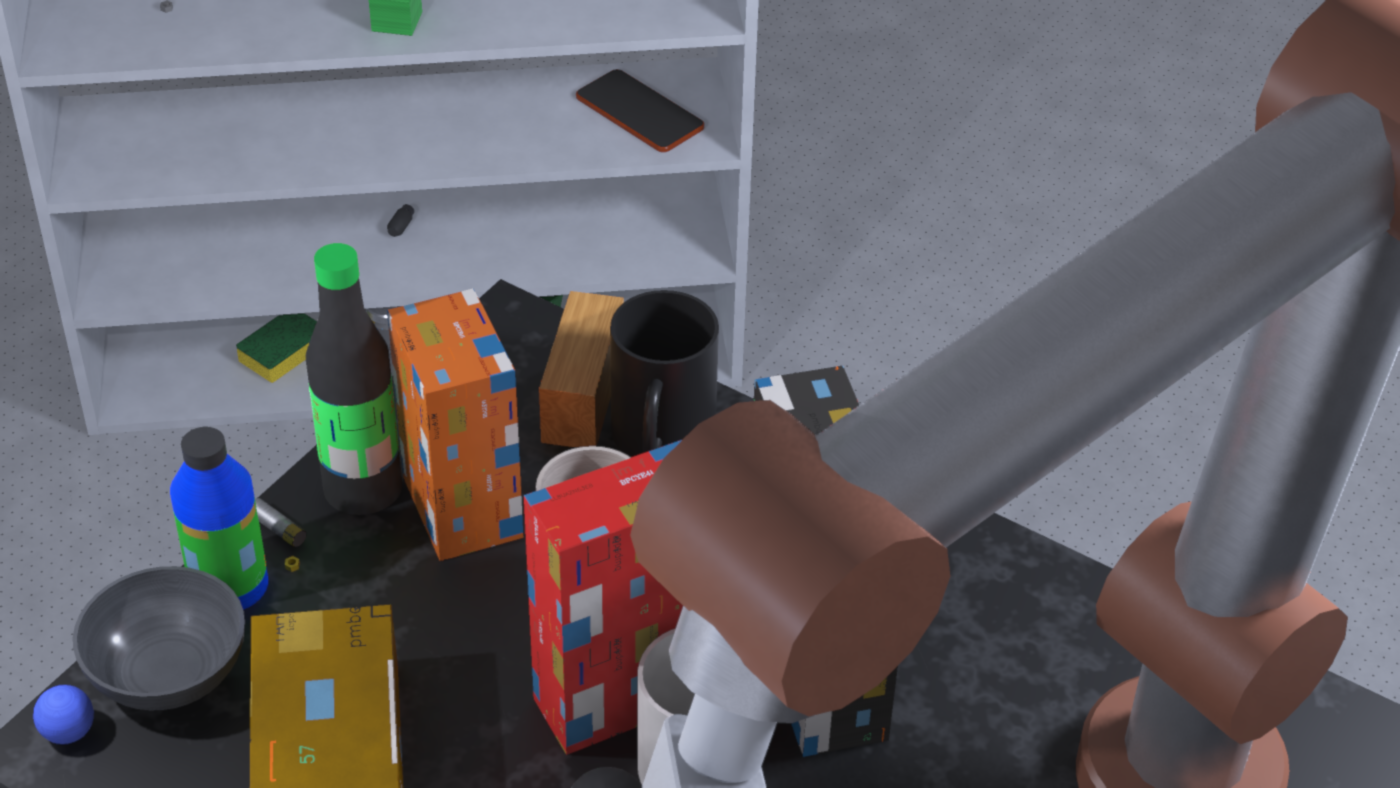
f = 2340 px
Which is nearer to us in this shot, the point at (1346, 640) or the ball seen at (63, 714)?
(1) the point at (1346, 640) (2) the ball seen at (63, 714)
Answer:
(2) the ball seen at (63, 714)
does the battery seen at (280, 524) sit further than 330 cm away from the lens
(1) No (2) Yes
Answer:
(1) No
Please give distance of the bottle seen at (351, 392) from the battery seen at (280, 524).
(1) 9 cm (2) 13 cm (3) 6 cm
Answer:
(2) 13 cm
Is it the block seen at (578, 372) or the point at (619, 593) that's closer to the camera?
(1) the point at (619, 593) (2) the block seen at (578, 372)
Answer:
(1) the point at (619, 593)
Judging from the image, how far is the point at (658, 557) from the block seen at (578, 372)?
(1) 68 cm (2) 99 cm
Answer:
(1) 68 cm
